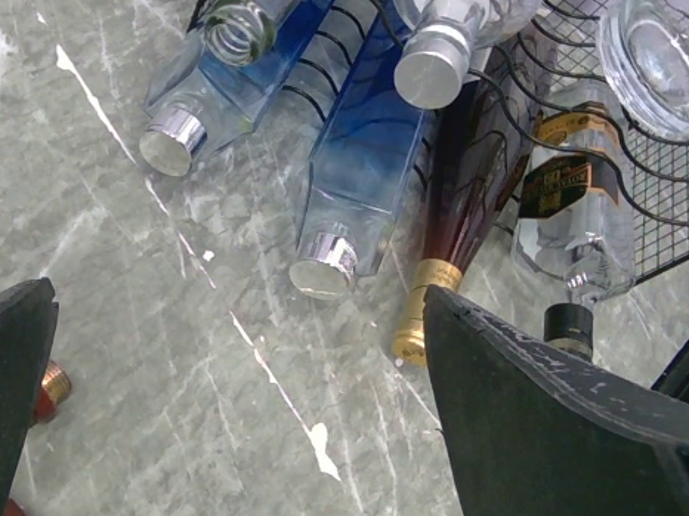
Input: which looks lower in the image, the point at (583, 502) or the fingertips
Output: the point at (583, 502)
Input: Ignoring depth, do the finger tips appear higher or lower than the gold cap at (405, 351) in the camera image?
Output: higher
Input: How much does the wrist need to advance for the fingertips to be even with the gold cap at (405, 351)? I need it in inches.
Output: 4.1 in
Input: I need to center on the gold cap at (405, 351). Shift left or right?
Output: right
